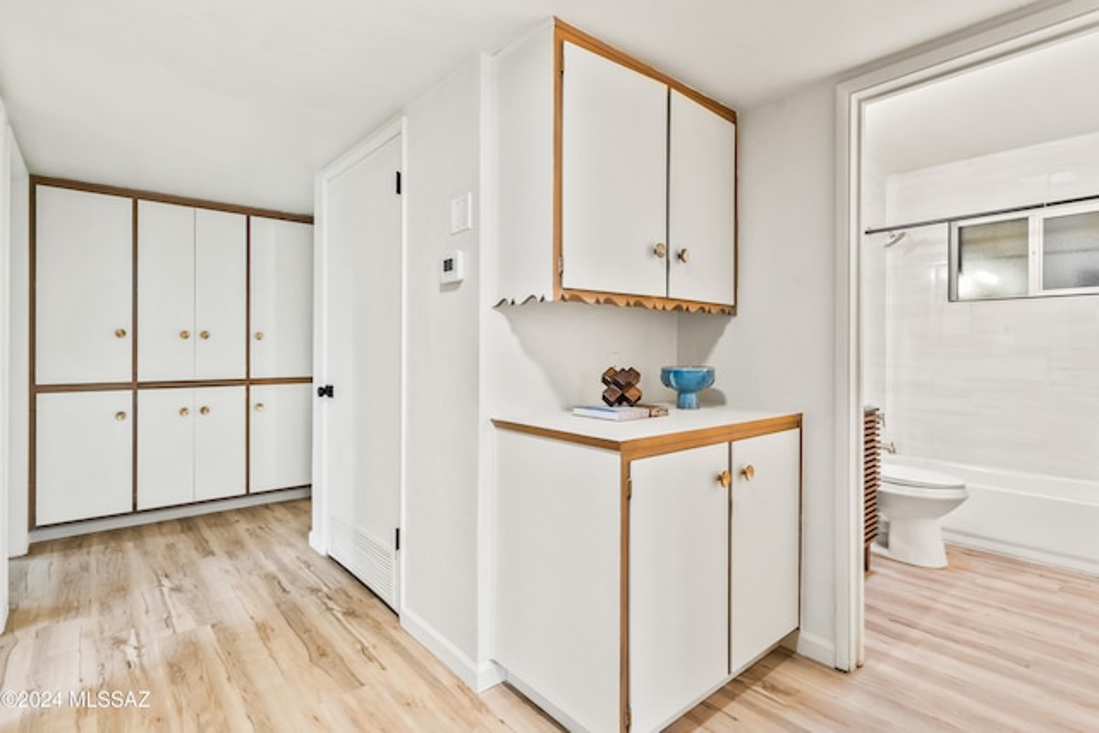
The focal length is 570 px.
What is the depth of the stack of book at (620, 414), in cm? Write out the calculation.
Endpoints: (572, 414), (668, 412)
Actual span ≈ 30.9 cm
Span in the image = √((668 - 572)² + (414 - 412)²) = 96 px
Distance = focal length · actual span / span in the image = 570 · 30.9 / 96 = 183.5 cm
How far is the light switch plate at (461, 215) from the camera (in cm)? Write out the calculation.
Endpoints: (461, 195), (462, 232)
Actual span ≈ 12.3 cm
Span in the image = √((462 - 461)² + (232 - 195)²) = 37 px
Distance = focal length · actual span / span in the image = 570 · 12.3 / 37 = 189.5 cm
